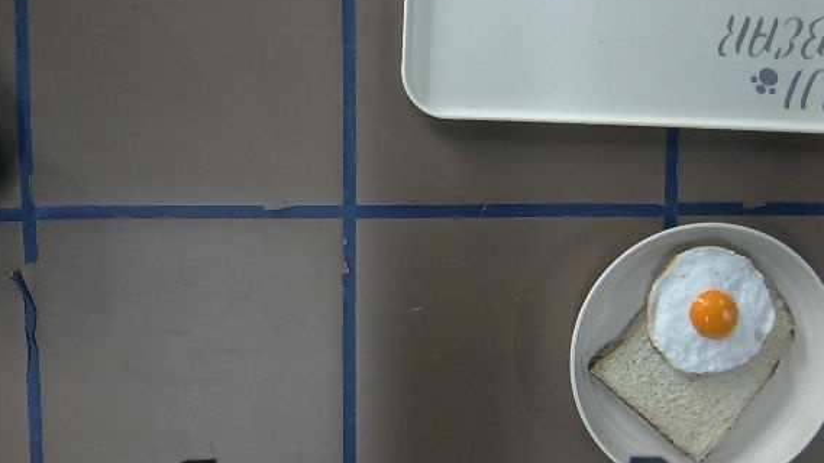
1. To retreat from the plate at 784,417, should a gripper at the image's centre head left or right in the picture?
left
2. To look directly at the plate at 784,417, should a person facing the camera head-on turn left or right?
left
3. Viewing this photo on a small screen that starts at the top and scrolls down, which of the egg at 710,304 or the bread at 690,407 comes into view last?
the bread
